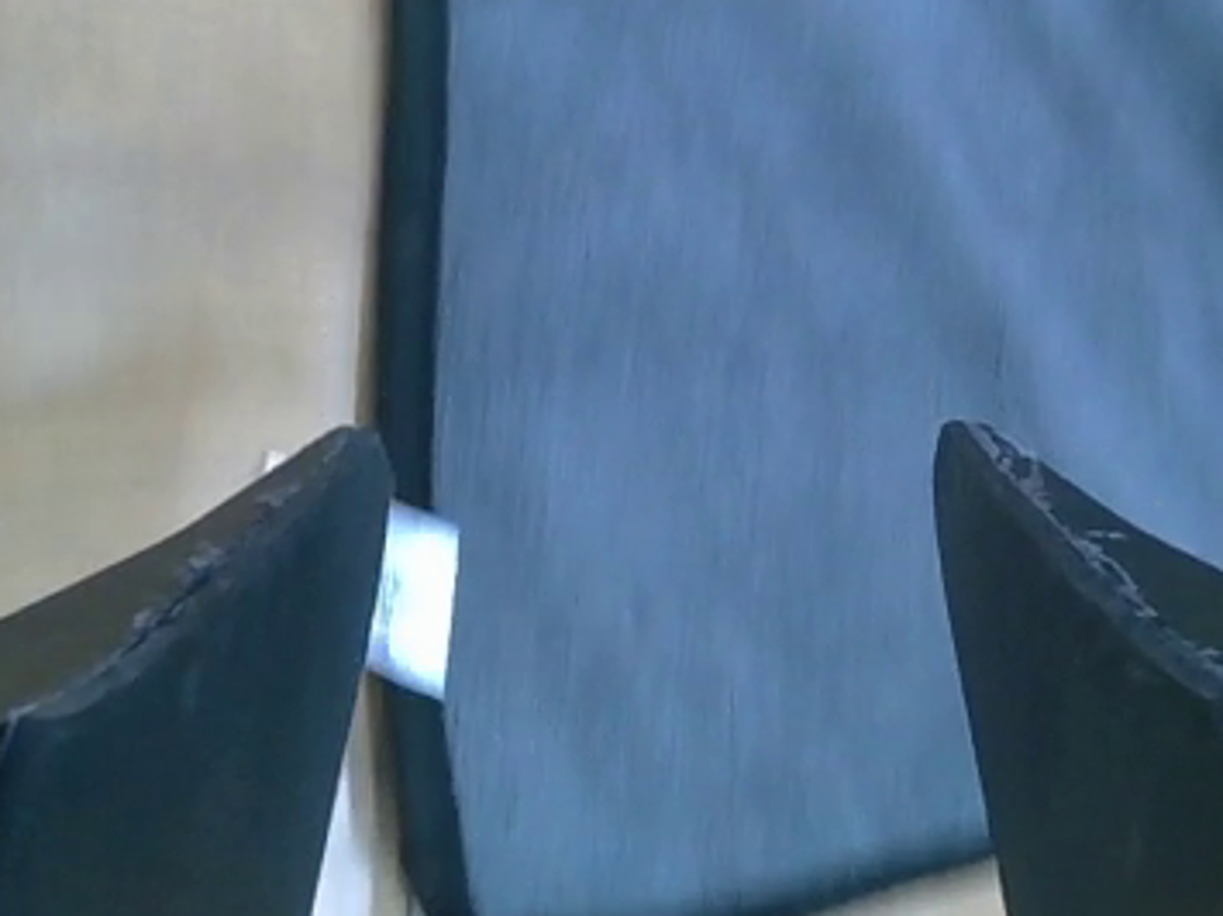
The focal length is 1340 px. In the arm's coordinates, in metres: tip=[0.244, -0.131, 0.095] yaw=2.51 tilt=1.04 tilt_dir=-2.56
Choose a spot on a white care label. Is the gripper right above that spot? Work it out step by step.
White care label: pixel (408, 638)
Spot straight below the gripper: (390, 412)
Error right in the image ≈ 0.002 m
Error up in the image ≈ -0.036 m
Image right, in the arm's axes = (cos(yaw), sin(yaw)) = (cos(2.51), sin(2.51)) = (-0.807, 0.590)
Image up, in the arm's axes = (-sin(yaw), cos(yaw)) = (-0.590, -0.807)
Move = error right × image right + error up × image up = 0.002 × (-0.807, 0.590) + (-0.036) × (-0.590, -0.807) = (0.020, 0.030) m
Goal = tip + move = (0.244, -0.131) + (0.020, 0.030) = (0.264, -0.101) m
Length of the move = √(0.020² + 0.030²) = 0.036 m
Lined up (within 0.02 m)? 0.036 ≥ 0.02, so no
